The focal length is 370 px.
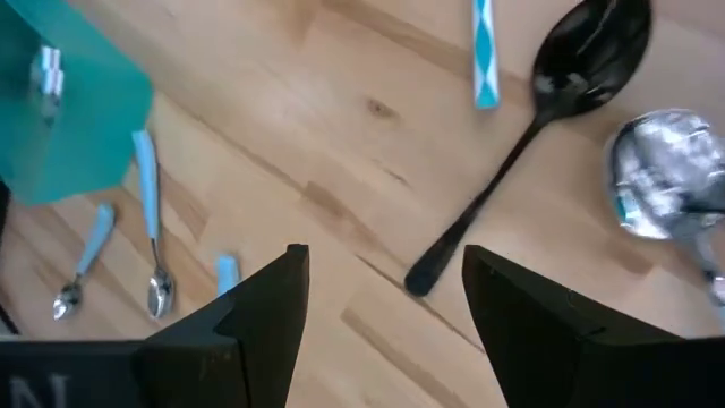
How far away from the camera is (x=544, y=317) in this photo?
0.071m

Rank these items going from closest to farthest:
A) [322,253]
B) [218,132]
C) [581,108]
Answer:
1. [581,108]
2. [322,253]
3. [218,132]

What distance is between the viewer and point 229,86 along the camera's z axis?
26.1 cm

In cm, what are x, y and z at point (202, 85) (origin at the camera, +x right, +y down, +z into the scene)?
(-11.7, -8.6, 27.3)

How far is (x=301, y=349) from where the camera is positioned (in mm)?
257

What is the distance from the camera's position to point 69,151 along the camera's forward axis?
0.273 metres

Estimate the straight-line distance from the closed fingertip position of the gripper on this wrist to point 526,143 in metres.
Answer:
0.111

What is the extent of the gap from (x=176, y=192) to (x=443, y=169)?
0.217 metres

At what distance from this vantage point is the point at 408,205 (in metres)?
0.211

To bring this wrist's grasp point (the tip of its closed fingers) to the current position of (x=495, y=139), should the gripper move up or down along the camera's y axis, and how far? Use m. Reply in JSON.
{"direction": "up", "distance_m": 0.050}

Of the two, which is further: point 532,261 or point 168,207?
point 168,207

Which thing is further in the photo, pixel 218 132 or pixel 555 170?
pixel 218 132

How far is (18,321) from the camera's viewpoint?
1.477 feet

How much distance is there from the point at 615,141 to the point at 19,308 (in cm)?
61.7

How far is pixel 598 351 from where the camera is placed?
0.058 meters

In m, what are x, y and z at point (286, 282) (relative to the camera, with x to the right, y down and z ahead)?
(-0.016, 0.017, 0.080)

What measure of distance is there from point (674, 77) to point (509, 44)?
0.069m

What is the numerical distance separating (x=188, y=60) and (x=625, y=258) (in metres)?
0.304

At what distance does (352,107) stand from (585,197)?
131mm

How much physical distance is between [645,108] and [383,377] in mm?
199

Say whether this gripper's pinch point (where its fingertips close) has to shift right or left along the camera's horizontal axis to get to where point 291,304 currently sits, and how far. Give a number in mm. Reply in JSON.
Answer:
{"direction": "left", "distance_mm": 26}

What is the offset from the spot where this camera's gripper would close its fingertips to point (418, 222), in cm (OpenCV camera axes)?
(2.2, -0.7, 10.0)

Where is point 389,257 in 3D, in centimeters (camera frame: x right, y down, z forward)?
(1.7, 3.3, 22.0)

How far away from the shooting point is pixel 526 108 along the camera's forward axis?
0.586ft

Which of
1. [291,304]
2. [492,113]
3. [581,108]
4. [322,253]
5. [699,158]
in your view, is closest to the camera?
[291,304]

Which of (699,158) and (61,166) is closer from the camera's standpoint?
(699,158)

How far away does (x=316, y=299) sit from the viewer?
0.247 meters
